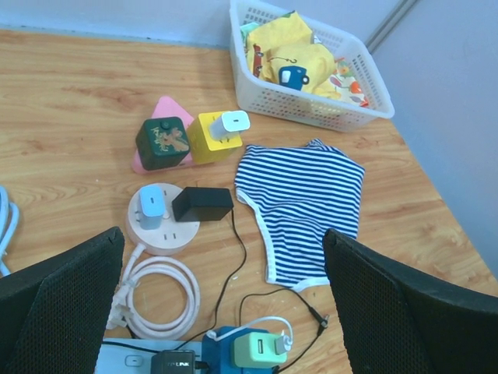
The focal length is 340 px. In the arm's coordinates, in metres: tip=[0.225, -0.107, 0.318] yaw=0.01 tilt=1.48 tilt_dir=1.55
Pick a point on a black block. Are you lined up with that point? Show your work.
Black block: at (201, 204)
Spot straight below the gripper: (132, 343)
Gap right in the picture ≈ 0.054 m
Gap up in the picture ≈ 0.161 m
Picture right, in the arm's axes = (cos(yaw), sin(yaw)) = (cos(0.01), sin(0.01)) = (1.000, 0.010)
Picture up, in the arm's axes = (-sin(yaw), cos(yaw)) = (-0.010, 1.000)
Move = gap right × picture right + gap up × picture up = 0.054 × (1.000, 0.010) + 0.161 × (-0.010, 1.000) = (0.052, 0.162) m
Goal = tip + move = (0.225, -0.107) + (0.052, 0.162) = (0.277, 0.055) m
Length of the move = √(0.052² + 0.162²) = 0.170 m
Lined up (within 0.02 m)? 0.170 ≥ 0.02, so no
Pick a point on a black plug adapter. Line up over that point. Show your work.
Black plug adapter: at (166, 358)
Spot straight below the gripper: (132, 343)
Gap right in the picture ≈ 0.029 m
Gap up in the picture ≈ -0.020 m
Picture right, in the arm's axes = (cos(yaw), sin(yaw)) = (cos(0.01), sin(0.01)) = (1.000, 0.010)
Picture up, in the arm's axes = (-sin(yaw), cos(yaw)) = (-0.010, 1.000)
Move = gap right × picture right + gap up × picture up = 0.029 × (1.000, 0.010) + (-0.020) × (-0.010, 1.000) = (0.029, -0.020) m
Goal = tip + move = (0.225, -0.107) + (0.029, -0.020) = (0.254, -0.127) m
Length of the move = √(0.029² + (-0.020)²) = 0.035 m
Lined up before the move (within 0.02 m)? 0.035 ≥ 0.02, so no
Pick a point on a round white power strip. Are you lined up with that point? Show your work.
Round white power strip: at (164, 241)
Spot straight below the gripper: (132, 343)
Gap right in the picture ≈ 0.020 m
Gap up in the picture ≈ 0.126 m
Picture right, in the arm's axes = (cos(yaw), sin(yaw)) = (cos(0.01), sin(0.01)) = (1.000, 0.010)
Picture up, in the arm's axes = (-sin(yaw), cos(yaw)) = (-0.010, 1.000)
Move = gap right × picture right + gap up × picture up = 0.020 × (1.000, 0.010) + 0.126 × (-0.010, 1.000) = (0.019, 0.126) m
Goal = tip + move = (0.225, -0.107) + (0.019, 0.126) = (0.244, 0.019) m
Length of the move = √(0.019² + 0.126²) = 0.127 m
Lined up (within 0.02 m)? 0.127 ≥ 0.02, so no
